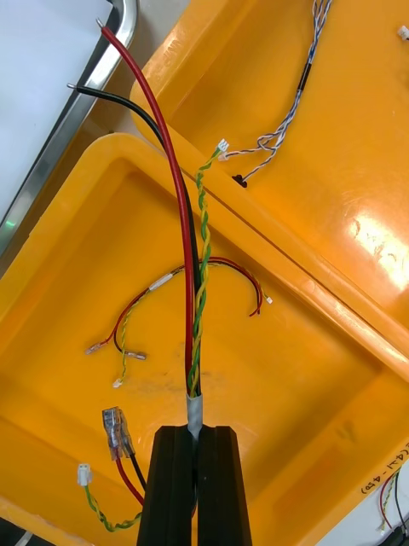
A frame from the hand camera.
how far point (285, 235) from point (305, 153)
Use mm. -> 92
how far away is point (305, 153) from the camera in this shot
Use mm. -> 275
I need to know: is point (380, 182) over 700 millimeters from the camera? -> No
